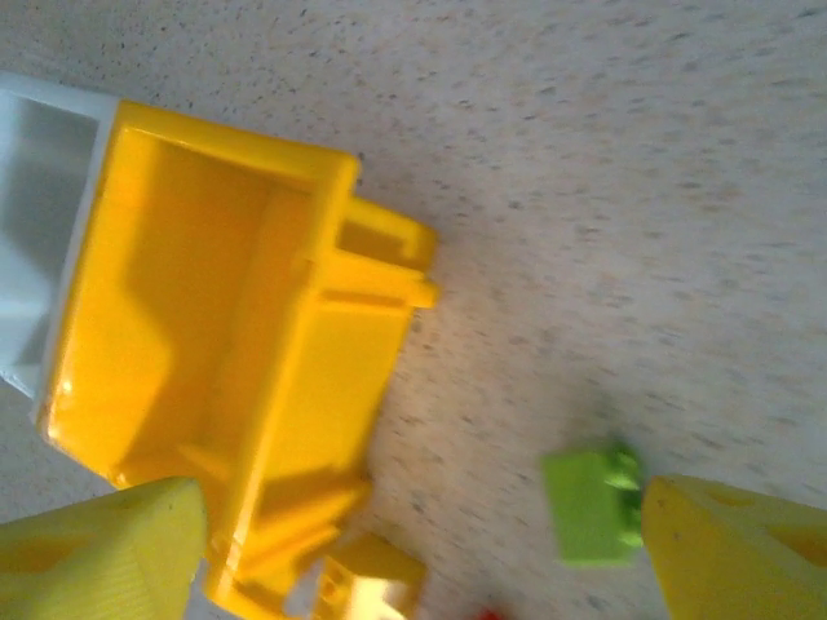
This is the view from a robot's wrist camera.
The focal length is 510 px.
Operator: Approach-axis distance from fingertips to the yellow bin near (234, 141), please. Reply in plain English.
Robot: In the gripper's forward direction, the gap from the tips to the yellow bin near (234, 141) measures 3.9 inches.
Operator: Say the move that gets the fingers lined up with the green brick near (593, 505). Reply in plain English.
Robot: To face the green brick near (593, 505) head-on, the hand should translate 1.9 inches to the right and 1.5 inches down.
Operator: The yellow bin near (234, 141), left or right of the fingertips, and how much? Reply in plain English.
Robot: With respect to the gripper tips, the lateral displacement of the yellow bin near (234, 141) is 2.3 inches to the left.
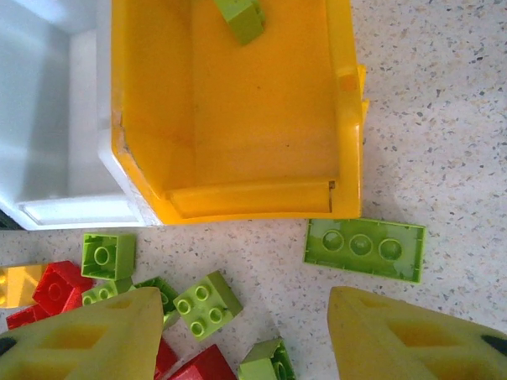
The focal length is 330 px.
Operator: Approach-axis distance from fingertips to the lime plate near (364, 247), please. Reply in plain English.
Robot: In the gripper's forward direction, the gap from the tips to the lime plate near (364, 247) measures 3.3 inches.
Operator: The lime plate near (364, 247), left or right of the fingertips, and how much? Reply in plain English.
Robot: With respect to the gripper tips, the lateral displacement of the lime plate near (364, 247) is 2.8 inches to the right.
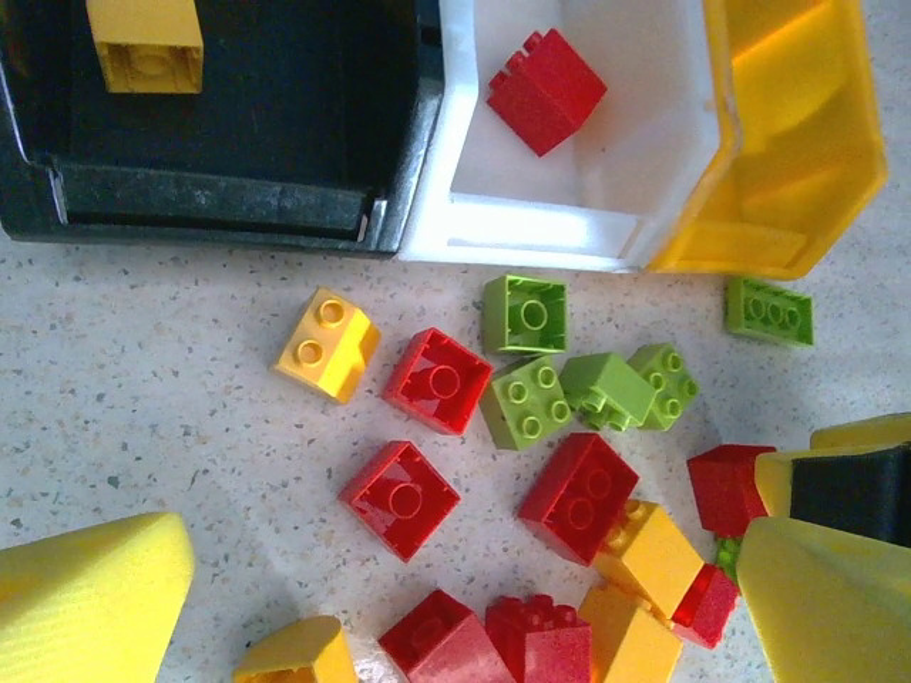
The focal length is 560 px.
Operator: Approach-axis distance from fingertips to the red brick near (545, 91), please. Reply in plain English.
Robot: In the gripper's forward direction, the gap from the tips to the red brick near (545, 91) measures 7.9 inches.
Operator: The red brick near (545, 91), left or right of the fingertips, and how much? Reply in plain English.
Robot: With respect to the gripper tips, the lateral displacement of the red brick near (545, 91) is 1.4 inches to the right.
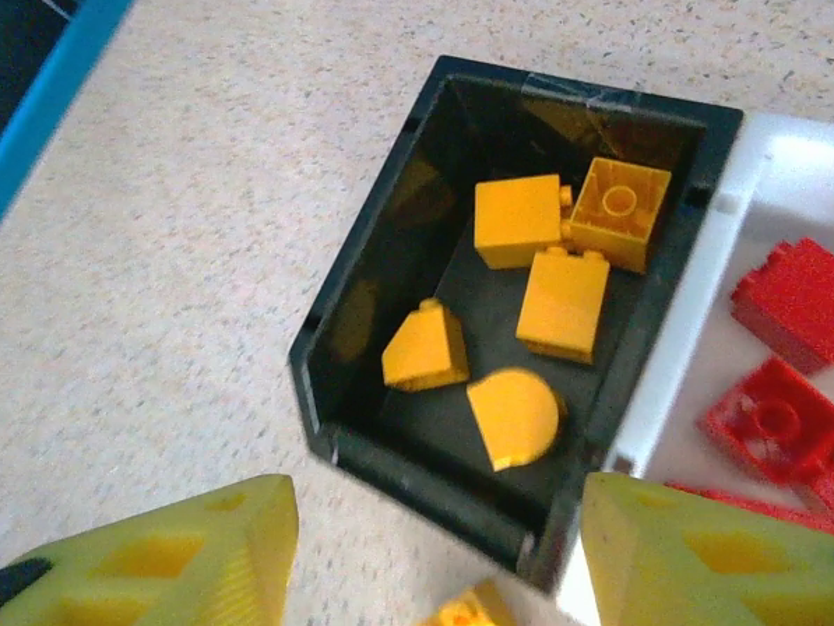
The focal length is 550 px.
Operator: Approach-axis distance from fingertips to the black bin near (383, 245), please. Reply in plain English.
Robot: In the gripper's forward direction, the gap from the tips to the black bin near (383, 245) measures 5.7 inches.
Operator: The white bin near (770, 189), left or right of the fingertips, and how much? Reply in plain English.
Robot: With respect to the gripper tips, the lateral displacement of the white bin near (770, 189) is 4.8 inches to the right.
